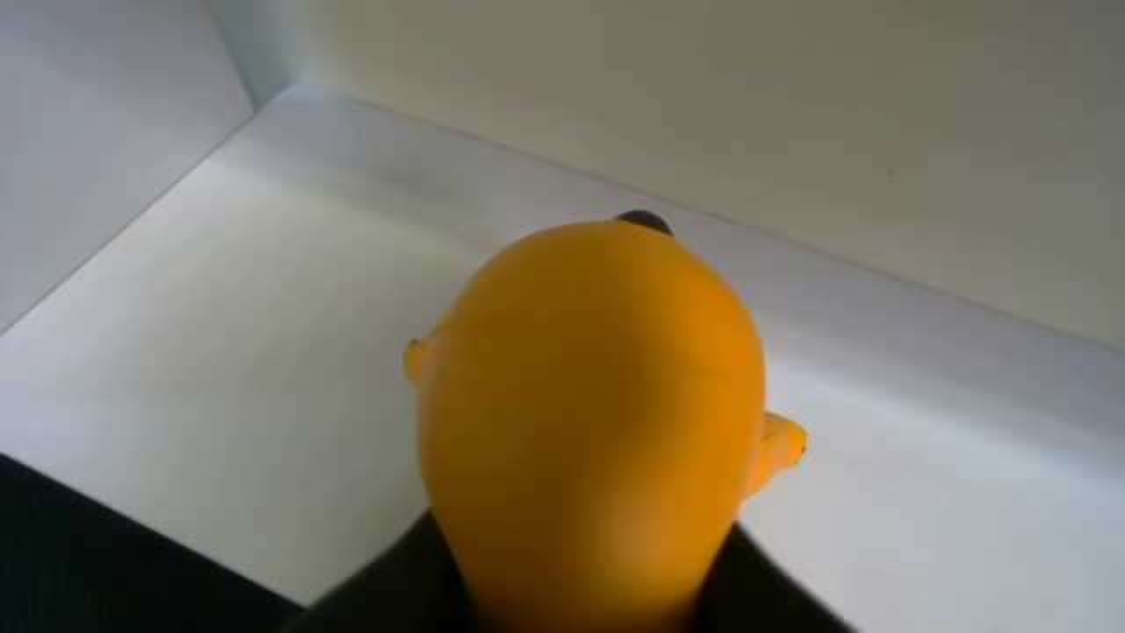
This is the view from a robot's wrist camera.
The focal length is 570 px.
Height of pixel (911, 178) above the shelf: 45 mm
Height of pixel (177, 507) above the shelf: 0 mm
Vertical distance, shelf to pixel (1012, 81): 84 mm
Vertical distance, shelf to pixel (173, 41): 42 mm
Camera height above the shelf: 175 mm
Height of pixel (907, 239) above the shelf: 20 mm
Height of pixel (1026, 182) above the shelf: 55 mm
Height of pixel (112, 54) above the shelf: 50 mm
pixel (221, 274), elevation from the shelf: 0 mm
